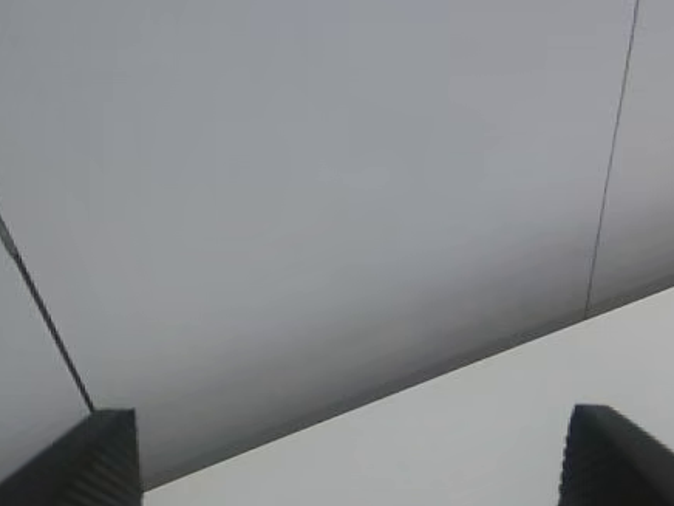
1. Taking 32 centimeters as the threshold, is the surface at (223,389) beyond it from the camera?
yes
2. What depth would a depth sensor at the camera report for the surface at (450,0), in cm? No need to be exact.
47 centimeters
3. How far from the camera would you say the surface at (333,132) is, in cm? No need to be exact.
48 centimeters
